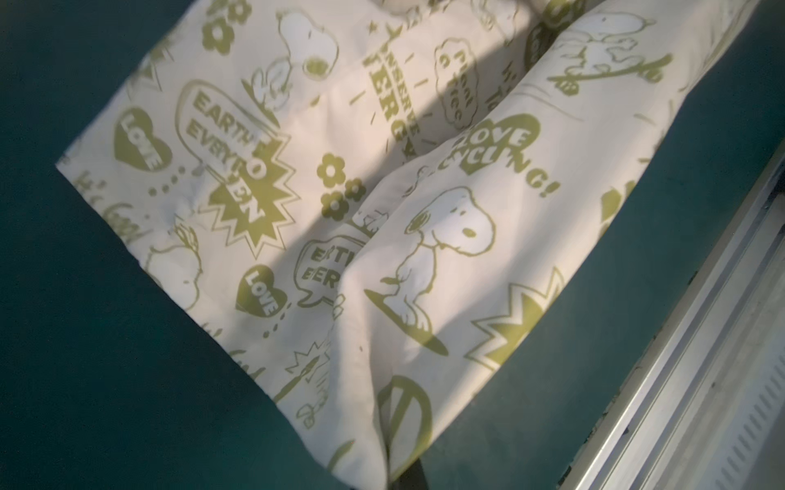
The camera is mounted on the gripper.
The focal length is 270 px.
**would 5.6 centimetres of forward travel leave the gripper short of the cartoon dog graphic at [312, 45]
(Y/N)**
Y

**You're trying to reach the cartoon dog graphic at [312, 45]. Move left or right?**
Relative to the end effector, the cartoon dog graphic at [312, 45] falls on the left.

